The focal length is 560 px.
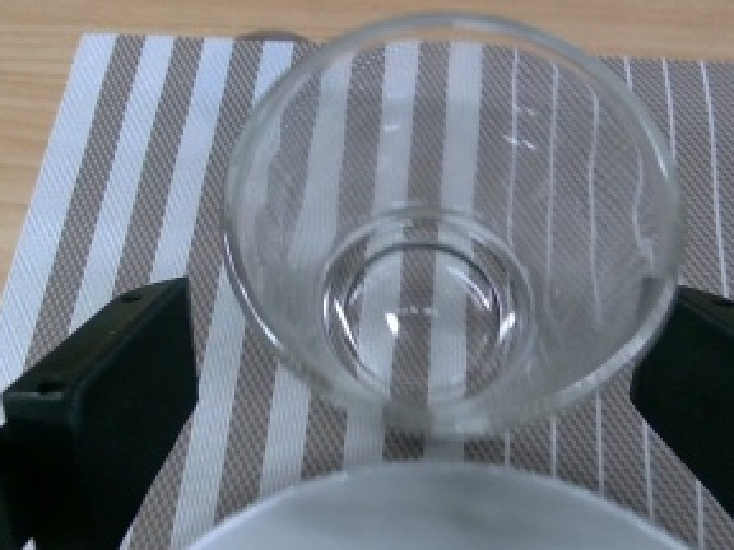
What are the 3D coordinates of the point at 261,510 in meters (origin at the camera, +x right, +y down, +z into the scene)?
(-0.026, 0.059, 0.136)

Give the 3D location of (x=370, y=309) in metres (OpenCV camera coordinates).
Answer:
(0.001, 0.010, 0.167)

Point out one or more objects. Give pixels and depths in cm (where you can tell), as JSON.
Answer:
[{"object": "clear drinking glass", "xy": [454, 222]}, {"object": "white plate", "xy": [431, 525], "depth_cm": 13.8}, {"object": "striped placemat", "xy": [136, 171], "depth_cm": 19.1}]

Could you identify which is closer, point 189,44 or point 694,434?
point 694,434

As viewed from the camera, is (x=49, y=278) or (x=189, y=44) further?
(x=189, y=44)

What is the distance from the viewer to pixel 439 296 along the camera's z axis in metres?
0.168

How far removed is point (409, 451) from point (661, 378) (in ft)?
0.273

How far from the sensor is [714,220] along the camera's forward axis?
0.574ft

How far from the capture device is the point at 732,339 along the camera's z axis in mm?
75

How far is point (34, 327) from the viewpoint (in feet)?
0.571

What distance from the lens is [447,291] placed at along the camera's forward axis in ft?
0.553

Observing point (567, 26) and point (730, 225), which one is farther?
point (567, 26)

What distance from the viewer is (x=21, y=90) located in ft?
0.669

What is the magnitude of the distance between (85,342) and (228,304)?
0.328ft

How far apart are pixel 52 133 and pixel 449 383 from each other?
16.4 cm

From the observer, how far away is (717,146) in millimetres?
183

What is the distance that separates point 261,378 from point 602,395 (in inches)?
3.93

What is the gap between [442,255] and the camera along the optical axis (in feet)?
0.561
